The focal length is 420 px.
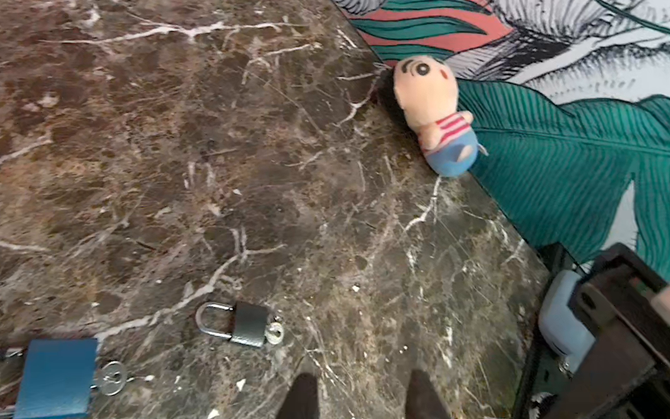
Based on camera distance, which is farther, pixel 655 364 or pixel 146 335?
pixel 146 335

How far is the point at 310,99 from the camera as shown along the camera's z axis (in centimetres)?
54.8

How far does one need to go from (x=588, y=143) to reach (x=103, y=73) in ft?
2.128

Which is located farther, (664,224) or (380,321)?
(664,224)

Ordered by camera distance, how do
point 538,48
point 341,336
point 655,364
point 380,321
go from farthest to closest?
1. point 538,48
2. point 380,321
3. point 341,336
4. point 655,364

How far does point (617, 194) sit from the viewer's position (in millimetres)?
639

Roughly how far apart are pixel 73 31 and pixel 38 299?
9.43 inches

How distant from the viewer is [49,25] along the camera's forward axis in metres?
0.396

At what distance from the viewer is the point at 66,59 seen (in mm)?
392

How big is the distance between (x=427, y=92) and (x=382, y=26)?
0.226 m

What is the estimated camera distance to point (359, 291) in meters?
0.470

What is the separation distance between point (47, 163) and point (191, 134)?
12.3 centimetres

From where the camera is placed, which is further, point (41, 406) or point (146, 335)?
point (146, 335)

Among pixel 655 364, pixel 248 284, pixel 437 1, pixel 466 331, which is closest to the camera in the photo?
pixel 655 364

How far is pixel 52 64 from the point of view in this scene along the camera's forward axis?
384 millimetres

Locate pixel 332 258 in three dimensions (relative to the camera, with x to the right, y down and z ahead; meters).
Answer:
(-0.002, 0.047, 0.468)

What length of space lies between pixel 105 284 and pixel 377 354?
25.7 cm

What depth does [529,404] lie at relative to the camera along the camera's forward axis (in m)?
0.526

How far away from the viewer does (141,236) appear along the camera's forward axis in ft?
1.218

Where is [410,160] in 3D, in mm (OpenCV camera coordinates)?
(110, -68, 608)

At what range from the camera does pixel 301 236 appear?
0.458 metres

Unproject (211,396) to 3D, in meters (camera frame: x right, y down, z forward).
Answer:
(-0.094, 0.132, 0.356)

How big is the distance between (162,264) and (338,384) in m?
0.187
